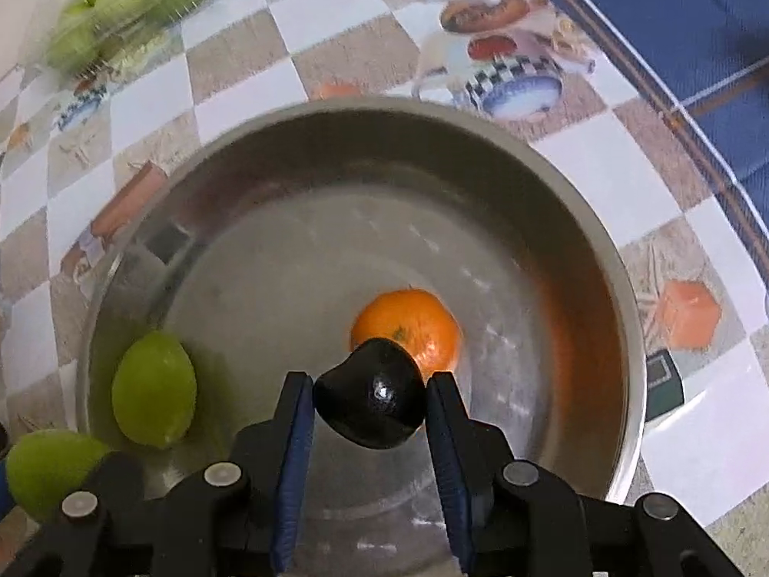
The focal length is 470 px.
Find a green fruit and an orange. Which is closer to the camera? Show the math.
Green fruit: at (155, 376), depth: about 18.2 cm
Orange: at (411, 318), depth: about 15.7 cm
Depths: 15.7 < 18.2
Answer: orange
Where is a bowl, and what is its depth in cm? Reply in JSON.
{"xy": [321, 207], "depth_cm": 21.6}
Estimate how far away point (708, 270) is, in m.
0.161
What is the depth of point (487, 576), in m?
0.067
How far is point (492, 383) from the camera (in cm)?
17.5
